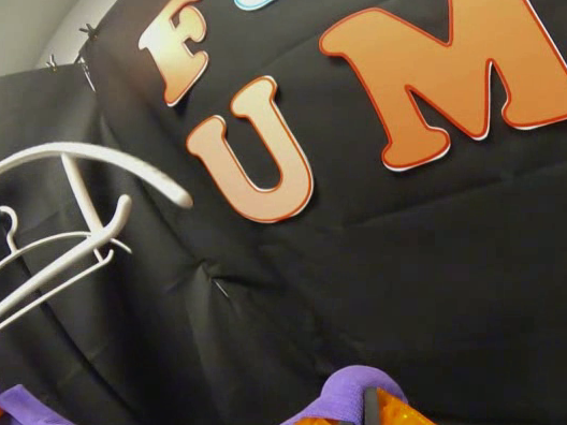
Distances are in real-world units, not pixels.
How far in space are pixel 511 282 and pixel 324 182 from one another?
17.18 inches

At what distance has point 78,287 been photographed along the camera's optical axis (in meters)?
0.84

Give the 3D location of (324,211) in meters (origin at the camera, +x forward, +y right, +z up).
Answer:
(0.717, 0.086, 0.002)

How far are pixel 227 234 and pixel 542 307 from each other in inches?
32.50

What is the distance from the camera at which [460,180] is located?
523 millimetres

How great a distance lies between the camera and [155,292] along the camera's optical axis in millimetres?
931

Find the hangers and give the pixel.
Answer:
[27, 238]

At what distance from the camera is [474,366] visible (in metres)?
0.68

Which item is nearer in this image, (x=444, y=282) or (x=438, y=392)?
(x=444, y=282)

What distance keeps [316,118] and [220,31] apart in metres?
0.36

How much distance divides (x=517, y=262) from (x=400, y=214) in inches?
9.79

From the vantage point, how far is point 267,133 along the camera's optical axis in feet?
2.31

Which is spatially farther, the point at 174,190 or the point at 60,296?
the point at 60,296

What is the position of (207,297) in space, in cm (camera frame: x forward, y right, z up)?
(99.1, -23.5, -28.2)

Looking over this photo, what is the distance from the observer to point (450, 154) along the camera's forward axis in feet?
1.69

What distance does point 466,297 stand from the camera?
24.04 inches

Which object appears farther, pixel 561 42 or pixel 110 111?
pixel 110 111

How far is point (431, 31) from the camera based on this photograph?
449 mm
